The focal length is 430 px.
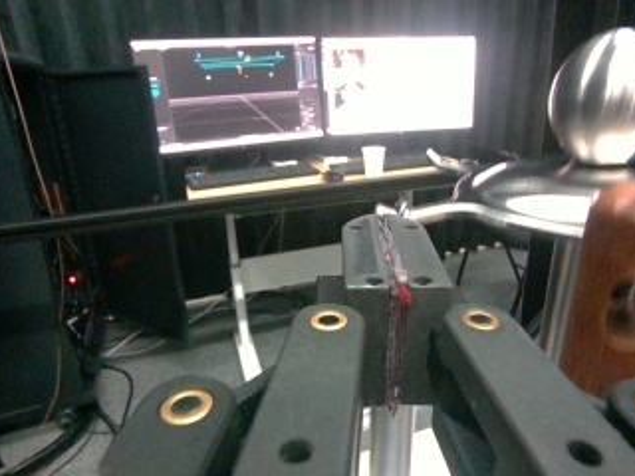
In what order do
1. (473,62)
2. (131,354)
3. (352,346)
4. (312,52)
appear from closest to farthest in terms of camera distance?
(352,346) < (312,52) < (473,62) < (131,354)

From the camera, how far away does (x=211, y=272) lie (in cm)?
216.6

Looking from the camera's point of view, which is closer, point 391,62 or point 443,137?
point 391,62

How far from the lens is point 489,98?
227.8 cm

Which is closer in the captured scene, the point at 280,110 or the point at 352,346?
the point at 352,346

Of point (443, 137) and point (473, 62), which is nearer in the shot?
point (473, 62)

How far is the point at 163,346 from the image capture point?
1889 mm

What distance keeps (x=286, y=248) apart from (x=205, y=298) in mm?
495

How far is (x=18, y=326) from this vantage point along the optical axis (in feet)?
4.242

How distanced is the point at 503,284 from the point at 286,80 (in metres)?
1.524

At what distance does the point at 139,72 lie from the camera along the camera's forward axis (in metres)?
1.340

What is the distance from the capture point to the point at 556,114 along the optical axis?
12.7 cm

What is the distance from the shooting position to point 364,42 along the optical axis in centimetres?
155.5

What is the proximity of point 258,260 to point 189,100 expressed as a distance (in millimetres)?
635

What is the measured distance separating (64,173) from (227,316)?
92.0 cm

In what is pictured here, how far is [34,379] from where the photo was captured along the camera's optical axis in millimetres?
1362

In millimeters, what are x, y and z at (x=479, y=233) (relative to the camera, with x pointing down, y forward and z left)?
(-30, 2557, -980)

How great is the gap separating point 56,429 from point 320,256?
42.06 inches

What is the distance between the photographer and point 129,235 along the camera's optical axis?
1.677 meters

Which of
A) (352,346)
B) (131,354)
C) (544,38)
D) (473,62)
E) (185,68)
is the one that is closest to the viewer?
(352,346)

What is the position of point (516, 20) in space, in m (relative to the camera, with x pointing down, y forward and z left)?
(-1.138, 2.191, -1.046)

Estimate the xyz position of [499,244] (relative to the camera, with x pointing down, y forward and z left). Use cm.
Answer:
(4.4, 266.5, -115.0)
